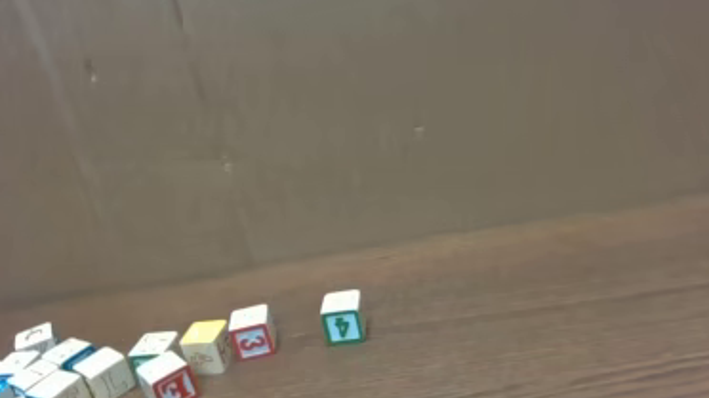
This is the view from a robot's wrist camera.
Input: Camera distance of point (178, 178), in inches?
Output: 24.5 inches
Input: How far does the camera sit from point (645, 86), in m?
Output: 0.574 metres
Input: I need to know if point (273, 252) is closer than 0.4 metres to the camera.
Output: no
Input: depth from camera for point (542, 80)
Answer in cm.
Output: 57.6 centimetres
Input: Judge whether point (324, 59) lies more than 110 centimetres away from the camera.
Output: no
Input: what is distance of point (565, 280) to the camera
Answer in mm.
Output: 498 millimetres
